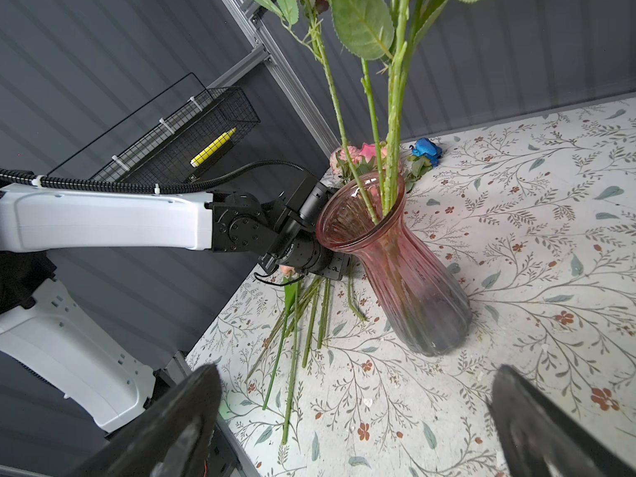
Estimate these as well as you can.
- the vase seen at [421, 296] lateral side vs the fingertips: right
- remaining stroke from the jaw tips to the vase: 7 inches
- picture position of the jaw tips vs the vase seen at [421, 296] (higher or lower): lower
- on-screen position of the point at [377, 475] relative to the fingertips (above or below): below
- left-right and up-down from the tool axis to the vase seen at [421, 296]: right by 3 inches, down by 4 inches
